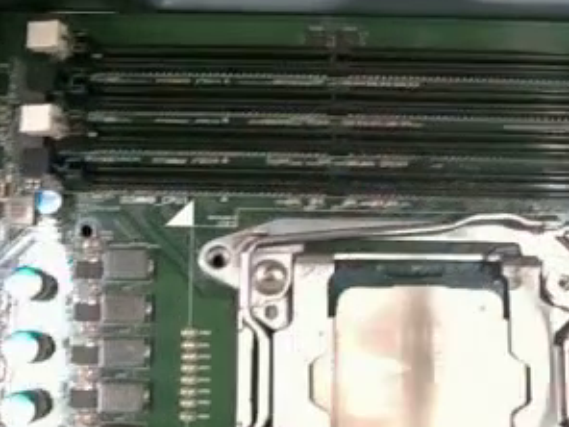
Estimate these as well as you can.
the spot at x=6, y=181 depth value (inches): 7.4
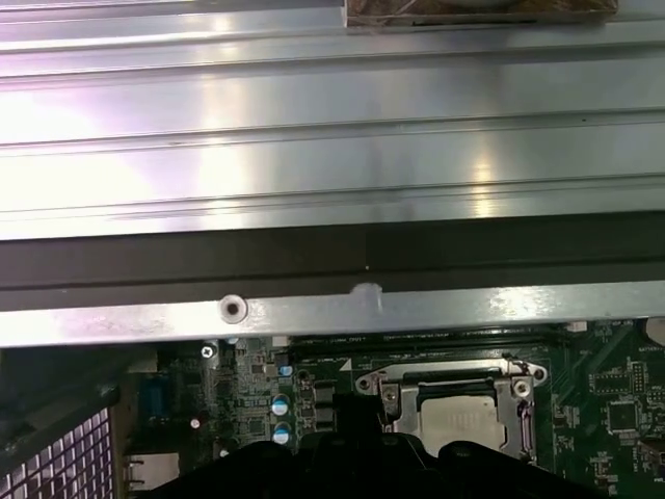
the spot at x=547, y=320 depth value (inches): 2.8
